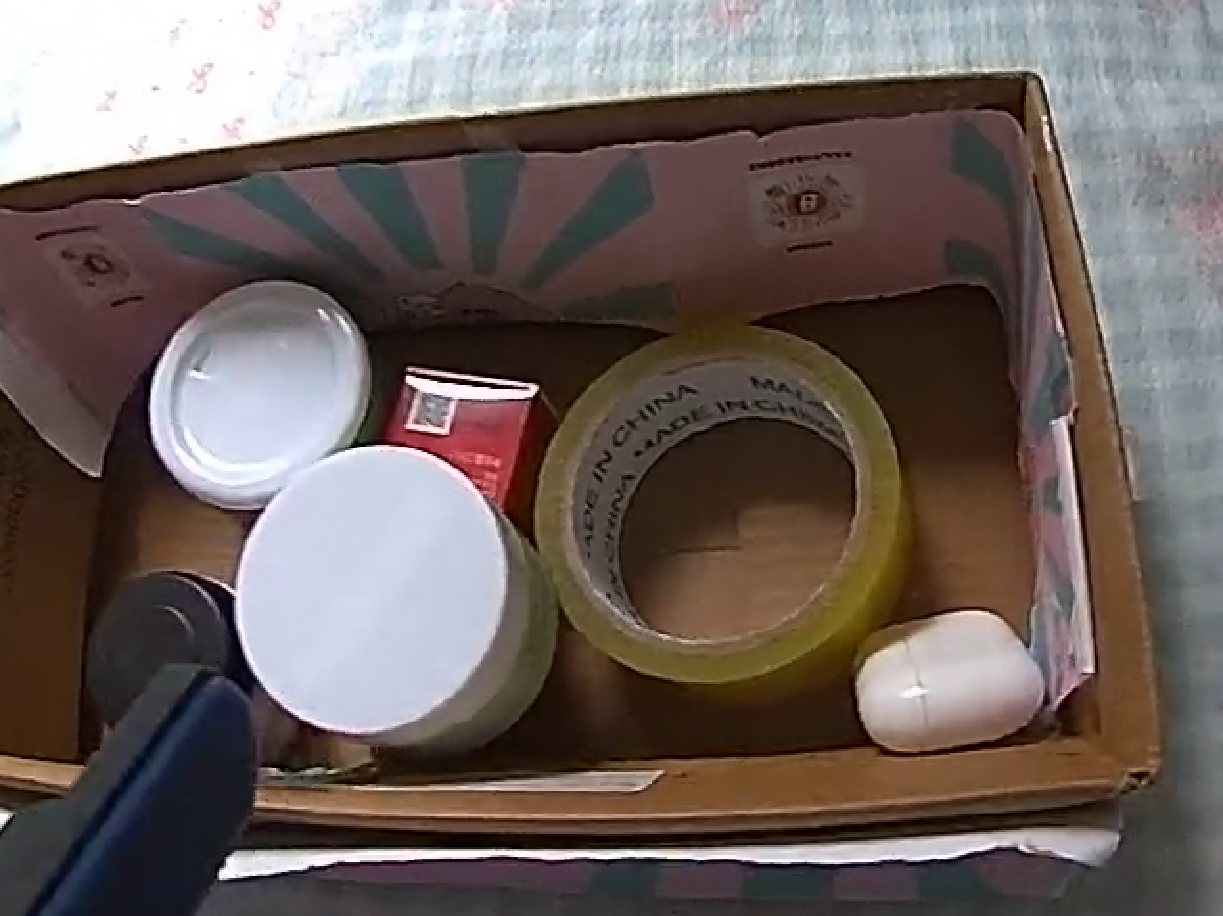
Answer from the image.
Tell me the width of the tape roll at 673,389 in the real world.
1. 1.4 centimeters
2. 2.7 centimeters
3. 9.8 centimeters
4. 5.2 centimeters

3

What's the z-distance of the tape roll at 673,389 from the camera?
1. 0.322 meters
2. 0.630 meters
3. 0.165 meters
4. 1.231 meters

1

